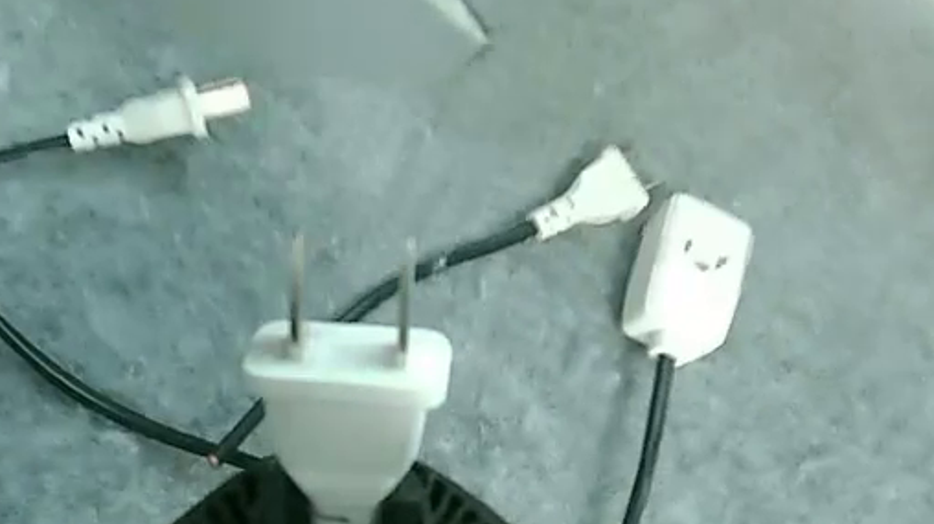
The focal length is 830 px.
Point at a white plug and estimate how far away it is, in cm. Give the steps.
Location: (697, 249)
Edges: (635, 265), (737, 296)
Apparent size = √((737 − 635)² + (296 − 265)²) = 107 px
True size ≈ 3.2 cm
Distance from the camera = focal length × true size / apparent size = 830 × 3.2 / 107 = 24.8 cm
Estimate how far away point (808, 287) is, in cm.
29.2
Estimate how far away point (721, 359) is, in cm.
27.4
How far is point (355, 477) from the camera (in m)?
0.113
